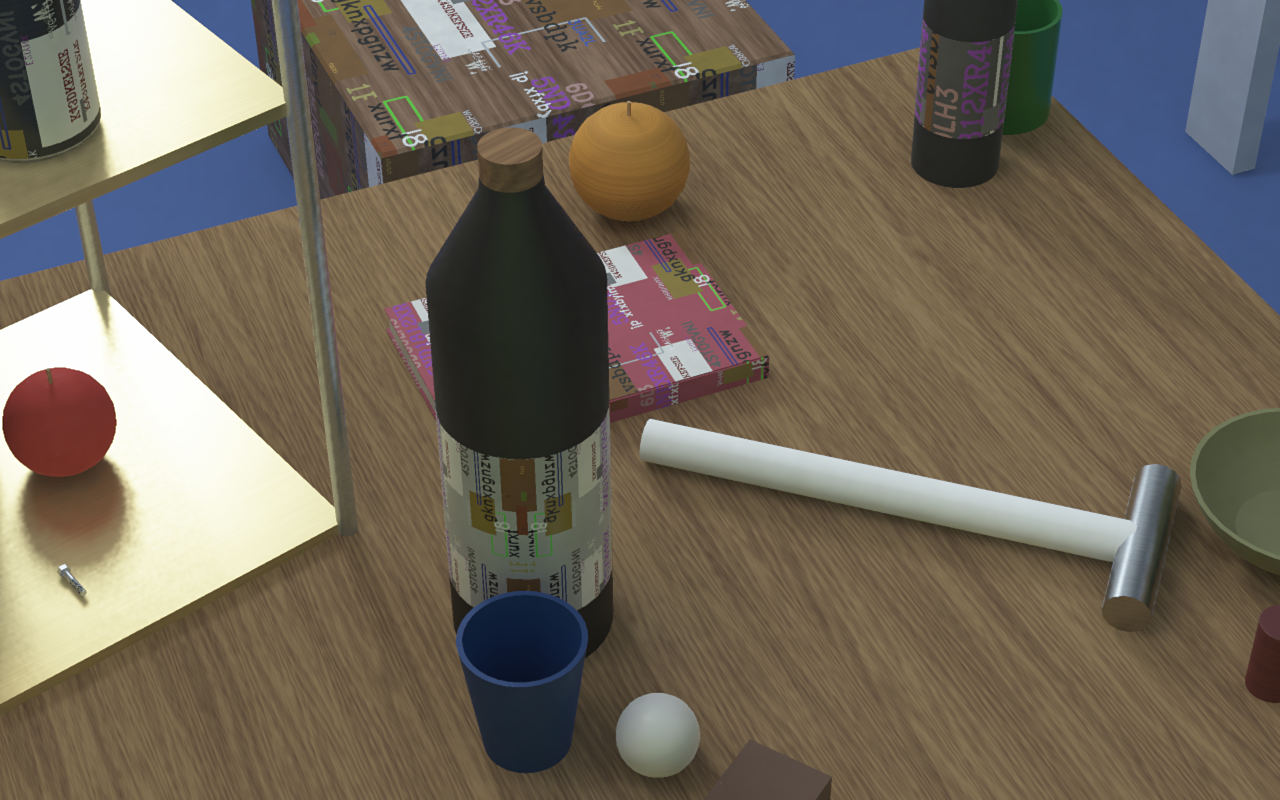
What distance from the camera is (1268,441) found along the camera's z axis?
136.5cm

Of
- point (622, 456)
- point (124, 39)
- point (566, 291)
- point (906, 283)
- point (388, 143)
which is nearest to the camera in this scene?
point (566, 291)

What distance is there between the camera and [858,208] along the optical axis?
5.183 ft

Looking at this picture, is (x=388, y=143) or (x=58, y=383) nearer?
(x=58, y=383)

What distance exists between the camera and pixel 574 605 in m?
1.240

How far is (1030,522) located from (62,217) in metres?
2.028

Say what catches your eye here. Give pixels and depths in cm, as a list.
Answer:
- cup [519, 654]: 122.3 cm
- ball [657, 735]: 118.2 cm

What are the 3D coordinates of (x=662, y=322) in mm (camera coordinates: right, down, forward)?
(14, -48, 1462)

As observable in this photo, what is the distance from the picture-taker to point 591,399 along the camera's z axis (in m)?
1.162

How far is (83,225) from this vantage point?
1.470 m

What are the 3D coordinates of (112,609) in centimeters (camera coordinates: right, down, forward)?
(-28.8, 11.4, 129.1)

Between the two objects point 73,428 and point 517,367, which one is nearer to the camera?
point 517,367

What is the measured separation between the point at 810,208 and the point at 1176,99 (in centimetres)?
182.4

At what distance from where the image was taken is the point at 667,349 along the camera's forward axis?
144.2 cm

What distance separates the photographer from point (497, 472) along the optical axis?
3.840ft

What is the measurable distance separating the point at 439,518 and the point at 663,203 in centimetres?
30.1

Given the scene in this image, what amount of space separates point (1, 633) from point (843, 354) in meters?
0.529

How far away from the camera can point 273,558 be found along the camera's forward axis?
1321 millimetres
